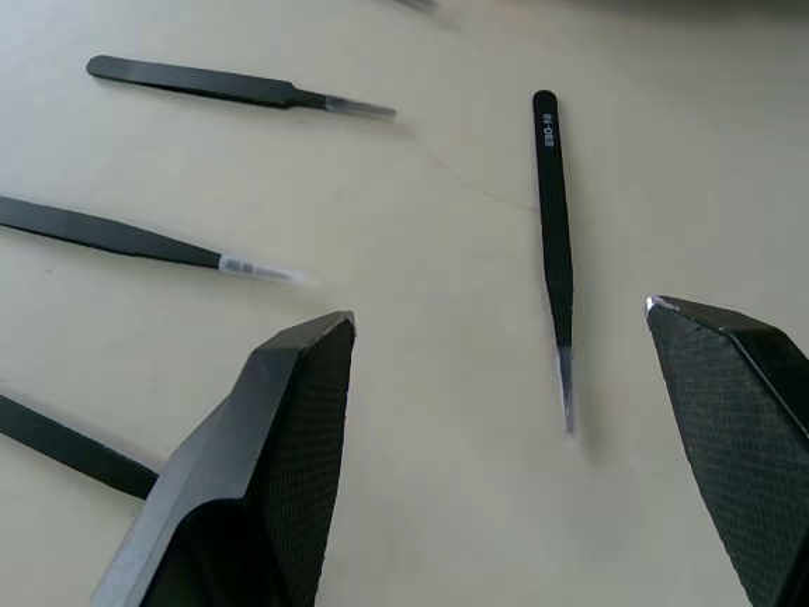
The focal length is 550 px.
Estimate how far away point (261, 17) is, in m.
0.182
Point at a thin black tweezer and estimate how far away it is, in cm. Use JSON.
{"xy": [219, 86], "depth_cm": 16.8}
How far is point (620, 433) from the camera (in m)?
0.135
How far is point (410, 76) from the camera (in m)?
0.176
